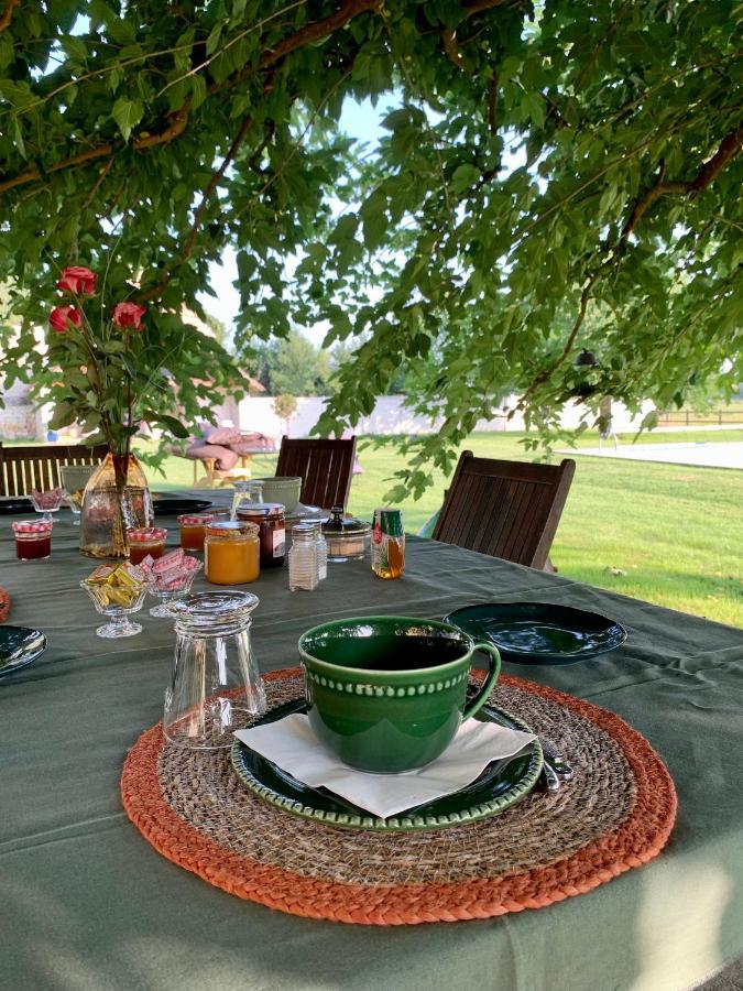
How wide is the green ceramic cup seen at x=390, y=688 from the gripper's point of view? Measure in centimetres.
about 12.4 centimetres
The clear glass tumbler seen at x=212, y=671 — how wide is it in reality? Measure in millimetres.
about 71 millimetres
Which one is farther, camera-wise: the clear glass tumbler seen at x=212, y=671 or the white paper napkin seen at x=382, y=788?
the clear glass tumbler
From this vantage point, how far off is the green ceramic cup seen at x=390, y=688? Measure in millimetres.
about 607 millimetres
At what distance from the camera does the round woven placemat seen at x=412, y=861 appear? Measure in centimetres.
about 56.8 centimetres
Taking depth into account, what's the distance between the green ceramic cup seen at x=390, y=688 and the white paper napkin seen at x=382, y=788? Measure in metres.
about 0.069 metres
